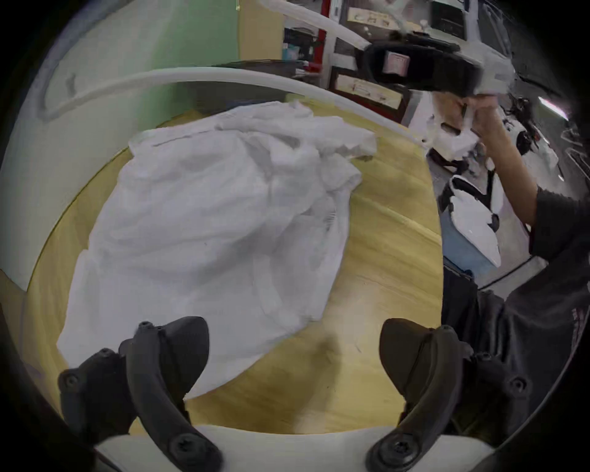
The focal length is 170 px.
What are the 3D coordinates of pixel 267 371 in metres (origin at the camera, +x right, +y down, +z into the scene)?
(-0.021, 0.101, 0.105)

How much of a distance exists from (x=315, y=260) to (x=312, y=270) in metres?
0.010

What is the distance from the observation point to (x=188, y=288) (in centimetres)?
12.8

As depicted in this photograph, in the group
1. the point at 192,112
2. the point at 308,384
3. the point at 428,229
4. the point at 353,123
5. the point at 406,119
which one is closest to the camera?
the point at 308,384

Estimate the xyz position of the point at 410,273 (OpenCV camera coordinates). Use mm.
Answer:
(118, 37, 152)

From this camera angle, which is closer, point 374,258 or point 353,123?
point 374,258

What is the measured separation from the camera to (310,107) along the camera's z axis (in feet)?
1.291

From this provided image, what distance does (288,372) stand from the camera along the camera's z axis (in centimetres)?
10.5

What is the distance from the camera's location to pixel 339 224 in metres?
0.172

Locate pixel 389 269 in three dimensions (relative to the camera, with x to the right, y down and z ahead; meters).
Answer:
(0.093, 0.032, 0.155)

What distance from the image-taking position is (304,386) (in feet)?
0.324

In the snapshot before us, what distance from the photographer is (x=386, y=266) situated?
156 mm

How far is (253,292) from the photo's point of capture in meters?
0.130

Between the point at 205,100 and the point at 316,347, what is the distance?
21.75 inches

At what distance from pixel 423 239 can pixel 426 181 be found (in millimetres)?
142

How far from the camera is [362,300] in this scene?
5.46 inches

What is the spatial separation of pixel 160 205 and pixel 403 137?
51.5 centimetres

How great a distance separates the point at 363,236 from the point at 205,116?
498 mm

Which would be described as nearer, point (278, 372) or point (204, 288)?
point (278, 372)

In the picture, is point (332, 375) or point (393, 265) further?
point (393, 265)

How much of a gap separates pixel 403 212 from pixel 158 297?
0.281 metres

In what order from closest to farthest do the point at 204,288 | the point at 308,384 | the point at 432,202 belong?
the point at 308,384 < the point at 204,288 < the point at 432,202

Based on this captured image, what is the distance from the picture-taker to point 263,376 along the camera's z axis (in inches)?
4.02
